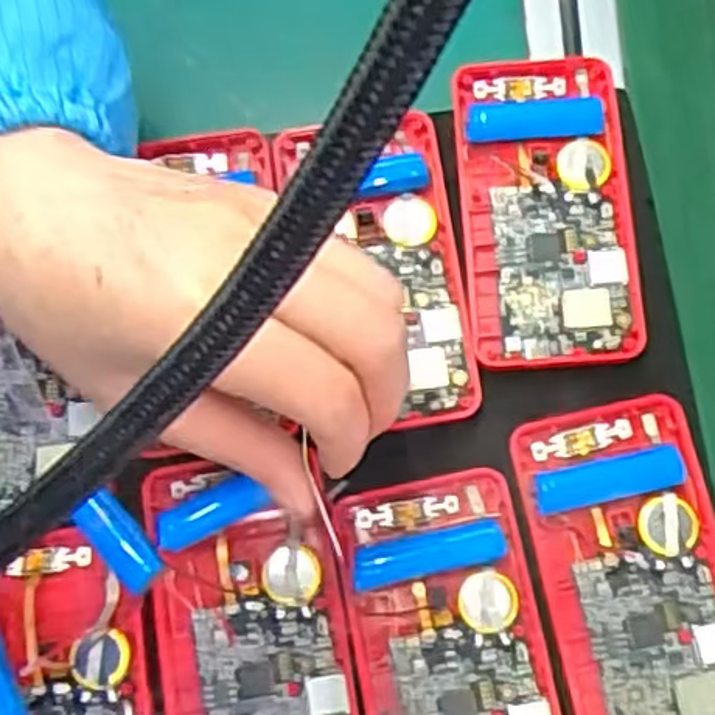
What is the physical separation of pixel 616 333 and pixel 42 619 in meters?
0.23

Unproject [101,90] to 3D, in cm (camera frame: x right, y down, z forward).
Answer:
(-7.8, -8.1, 28.5)

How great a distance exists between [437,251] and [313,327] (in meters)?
0.12

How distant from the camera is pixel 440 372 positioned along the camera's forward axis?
33.4 centimetres

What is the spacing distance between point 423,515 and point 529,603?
0.154ft

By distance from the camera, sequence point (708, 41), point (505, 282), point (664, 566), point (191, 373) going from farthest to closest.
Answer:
point (708, 41), point (505, 282), point (664, 566), point (191, 373)

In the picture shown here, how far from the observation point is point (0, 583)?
0.33 m

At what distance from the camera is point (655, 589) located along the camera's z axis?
1.011 ft

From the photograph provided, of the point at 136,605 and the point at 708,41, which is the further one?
the point at 708,41

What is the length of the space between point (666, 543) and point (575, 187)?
0.445ft

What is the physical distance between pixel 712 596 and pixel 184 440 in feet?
0.61

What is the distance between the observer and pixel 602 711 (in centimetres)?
30.1

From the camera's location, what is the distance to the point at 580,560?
0.31m

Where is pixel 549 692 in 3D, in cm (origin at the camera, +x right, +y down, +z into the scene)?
(6.4, 11.2, 30.4)

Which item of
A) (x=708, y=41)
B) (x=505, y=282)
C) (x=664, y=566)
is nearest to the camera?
(x=664, y=566)

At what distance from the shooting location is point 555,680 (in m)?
0.30

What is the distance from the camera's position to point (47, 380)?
0.34 meters

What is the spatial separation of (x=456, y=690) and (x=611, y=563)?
0.07 meters

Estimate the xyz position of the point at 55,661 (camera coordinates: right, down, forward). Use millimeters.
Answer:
(-101, 102, 315)

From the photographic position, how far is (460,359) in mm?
334

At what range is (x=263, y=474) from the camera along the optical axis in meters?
0.26

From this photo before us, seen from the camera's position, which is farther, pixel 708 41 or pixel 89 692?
pixel 708 41
